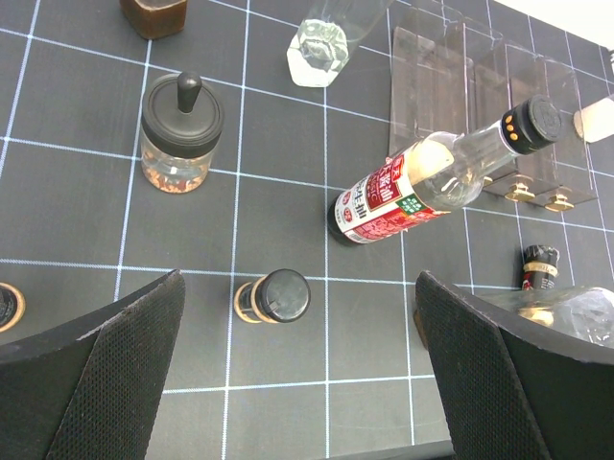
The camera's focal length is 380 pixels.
**Is the round black cap @ (182,119) small enough across to fit a 1.1 inches opening?**
Nope

**Could you check which is nearer to the camera, the round black cap @ (182,119) or the small brown bottle @ (154,18)?**
The round black cap

